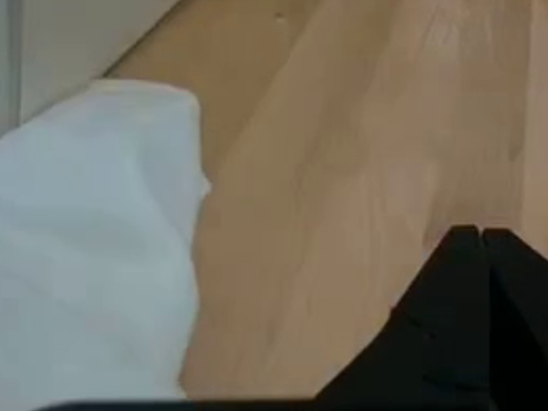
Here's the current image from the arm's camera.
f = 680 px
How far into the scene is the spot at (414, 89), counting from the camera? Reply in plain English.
Along the camera's viewing axis, the spot at (414, 89) is 33.9 cm out.
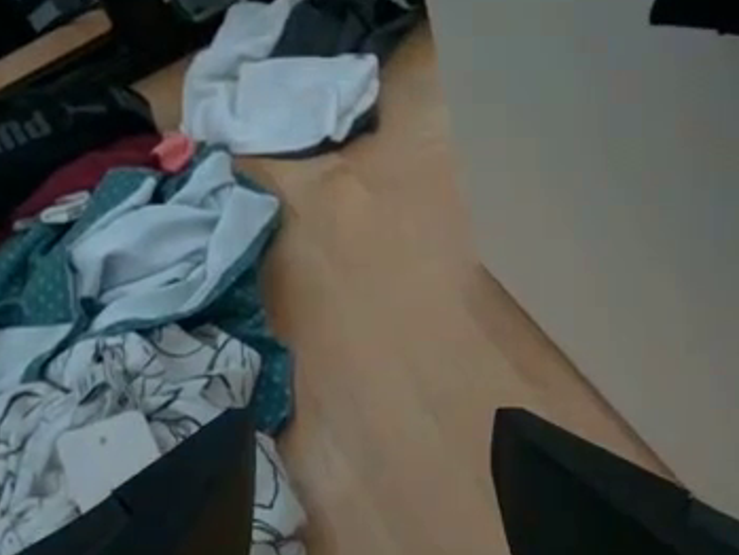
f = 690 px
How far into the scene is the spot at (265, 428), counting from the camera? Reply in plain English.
Along the camera's viewing axis, the spot at (265, 428) is 31.8 cm out.
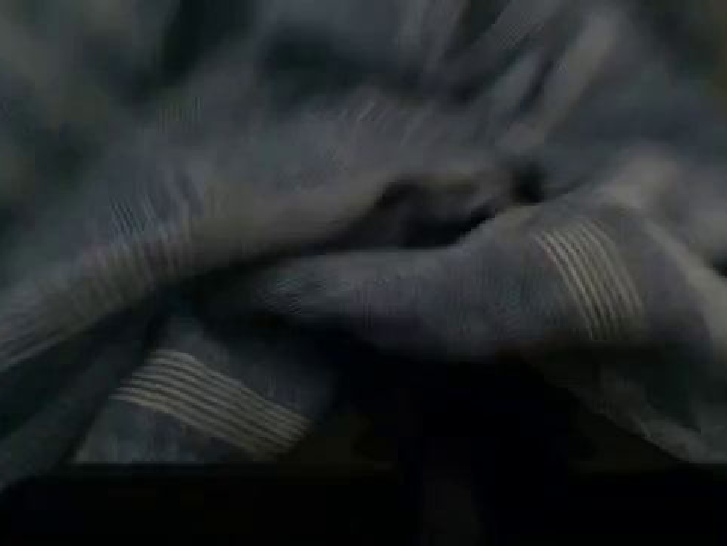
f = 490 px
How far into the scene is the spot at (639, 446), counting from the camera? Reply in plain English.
Along the camera's viewing axis, the spot at (639, 446) is 6.0 cm out.
